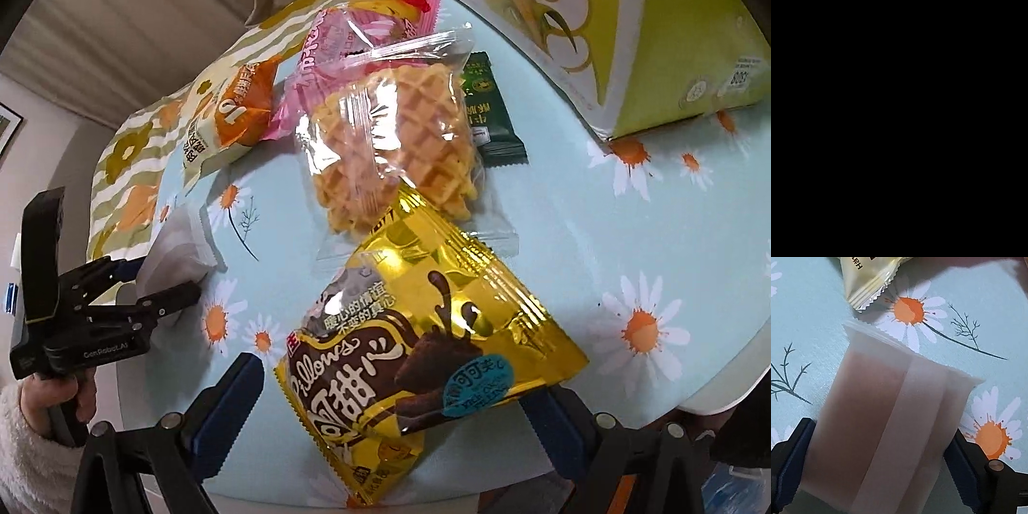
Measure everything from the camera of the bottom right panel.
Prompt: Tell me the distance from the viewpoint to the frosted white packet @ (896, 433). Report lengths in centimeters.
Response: approx. 9.9 centimeters

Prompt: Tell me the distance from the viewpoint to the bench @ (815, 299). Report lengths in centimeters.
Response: approx. 14.2 centimeters

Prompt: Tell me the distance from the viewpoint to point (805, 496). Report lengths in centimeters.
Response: approx. 11.4 centimeters

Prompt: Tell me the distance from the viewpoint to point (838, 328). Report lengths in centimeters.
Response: approx. 13.9 centimeters

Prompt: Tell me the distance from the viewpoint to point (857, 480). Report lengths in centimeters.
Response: approx. 9.5 centimeters

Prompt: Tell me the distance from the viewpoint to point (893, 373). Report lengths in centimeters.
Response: approx. 10.5 centimeters

